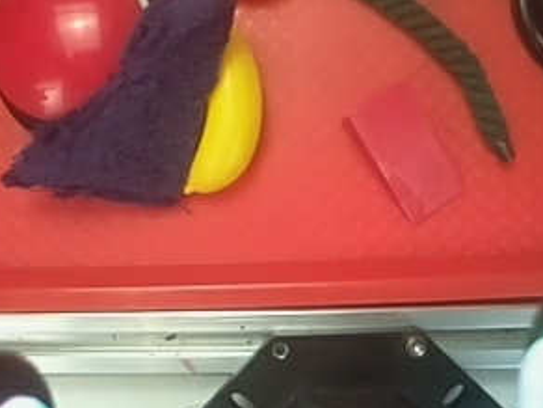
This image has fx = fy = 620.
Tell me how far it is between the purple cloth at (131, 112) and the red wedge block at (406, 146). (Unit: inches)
Approximately 4.8 in.
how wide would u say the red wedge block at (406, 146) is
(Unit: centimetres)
Approximately 3.1 cm.
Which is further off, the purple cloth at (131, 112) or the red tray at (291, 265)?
The red tray.
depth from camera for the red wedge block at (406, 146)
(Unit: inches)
Approximately 11.0 in.
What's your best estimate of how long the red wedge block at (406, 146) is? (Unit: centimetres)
Approximately 6.1 cm.
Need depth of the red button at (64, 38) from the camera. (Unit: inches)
Approximately 10.0 in.
